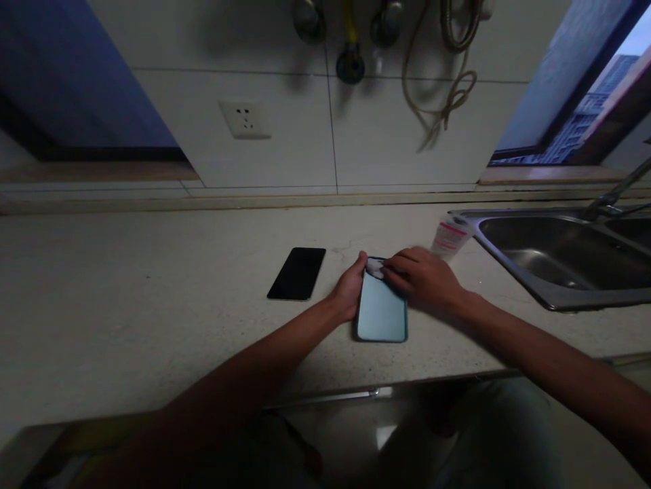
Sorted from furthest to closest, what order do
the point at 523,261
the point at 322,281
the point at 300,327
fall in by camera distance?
the point at 523,261
the point at 322,281
the point at 300,327

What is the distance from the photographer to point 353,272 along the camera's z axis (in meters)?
0.315

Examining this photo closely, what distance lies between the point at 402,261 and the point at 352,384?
8.30 inches

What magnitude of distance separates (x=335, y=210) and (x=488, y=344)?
556 millimetres

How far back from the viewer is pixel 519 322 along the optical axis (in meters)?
0.233

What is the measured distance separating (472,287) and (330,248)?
309mm

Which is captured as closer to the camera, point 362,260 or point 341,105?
point 362,260

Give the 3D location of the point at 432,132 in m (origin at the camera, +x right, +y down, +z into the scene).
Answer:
(0.267, -0.374, 0.493)

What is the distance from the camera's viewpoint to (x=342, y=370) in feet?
0.877

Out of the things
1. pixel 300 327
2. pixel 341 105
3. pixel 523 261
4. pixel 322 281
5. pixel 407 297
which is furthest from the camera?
pixel 523 261

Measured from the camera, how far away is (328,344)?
0.301 m

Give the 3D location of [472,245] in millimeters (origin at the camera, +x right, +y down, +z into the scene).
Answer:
(345, 2, 443)

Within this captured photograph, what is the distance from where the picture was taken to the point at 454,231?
333mm

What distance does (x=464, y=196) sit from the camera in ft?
2.087

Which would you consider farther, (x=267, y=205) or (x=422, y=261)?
(x=267, y=205)

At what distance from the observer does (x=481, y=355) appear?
25.1cm

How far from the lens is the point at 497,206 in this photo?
613mm

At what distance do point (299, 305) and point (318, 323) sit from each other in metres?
0.087

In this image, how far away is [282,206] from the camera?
702 millimetres

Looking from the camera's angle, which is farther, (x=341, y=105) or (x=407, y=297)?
(x=341, y=105)

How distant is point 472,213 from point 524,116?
0.608 m

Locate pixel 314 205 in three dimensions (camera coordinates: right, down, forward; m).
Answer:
(-0.029, -0.166, 0.688)

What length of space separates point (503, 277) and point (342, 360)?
0.353m
